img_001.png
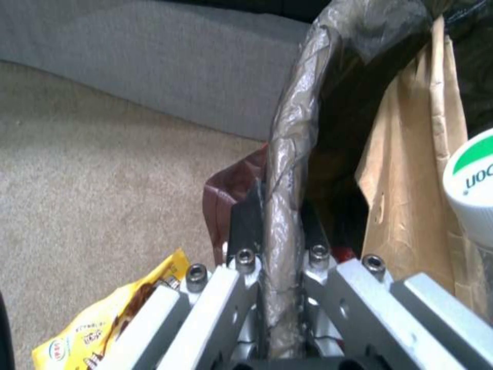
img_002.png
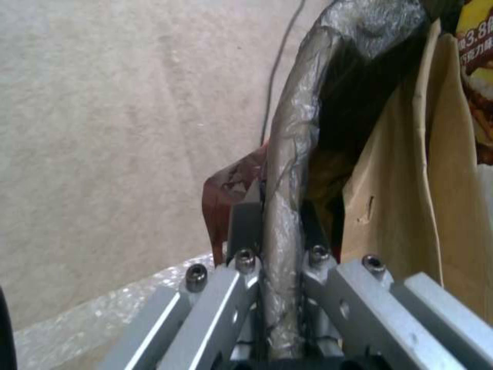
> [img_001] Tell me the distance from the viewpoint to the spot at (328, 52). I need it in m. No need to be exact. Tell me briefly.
Somewhere near 0.12 meters.
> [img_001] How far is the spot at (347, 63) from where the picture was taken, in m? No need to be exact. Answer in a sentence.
The camera is 0.13 meters from the spot at (347, 63).
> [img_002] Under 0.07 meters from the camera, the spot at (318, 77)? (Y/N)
N
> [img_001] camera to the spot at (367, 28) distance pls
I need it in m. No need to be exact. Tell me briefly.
Close to 0.13 meters.
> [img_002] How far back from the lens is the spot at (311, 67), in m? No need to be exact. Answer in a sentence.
That's 0.12 meters.
